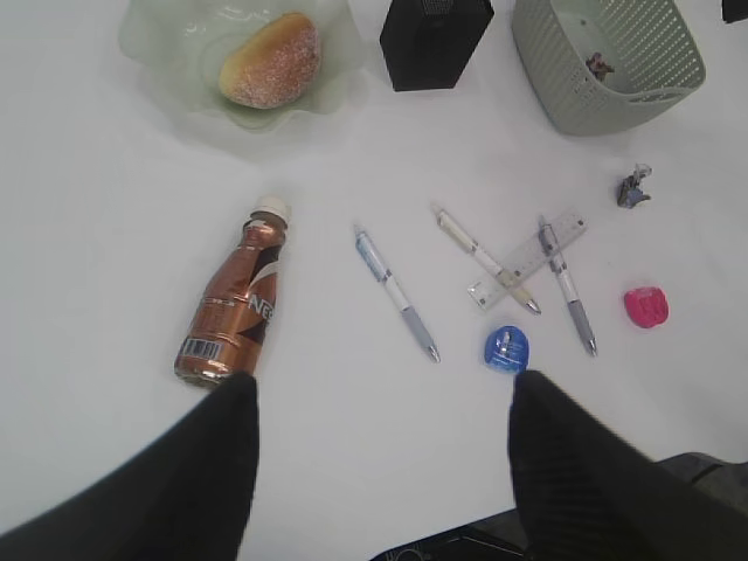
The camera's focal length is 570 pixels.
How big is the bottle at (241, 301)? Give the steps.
True span ≈ 16.4 cm
Opposite edges: (206, 386), (283, 202)
Span in the image = √((283 - 206)² + (386 - 202)²) = 199 px
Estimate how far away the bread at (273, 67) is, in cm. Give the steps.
True span ≈ 10.5 cm
Opposite edges: (233, 101), (317, 32)
Span in the image = √((317 - 233)² + (101 - 32)²) = 109 px
Distance = focal length · true span / span in the image = 570 · 10.5 / 109 = 54.9 cm
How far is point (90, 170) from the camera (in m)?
0.51
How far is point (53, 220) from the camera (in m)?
0.48
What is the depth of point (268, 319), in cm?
45.3
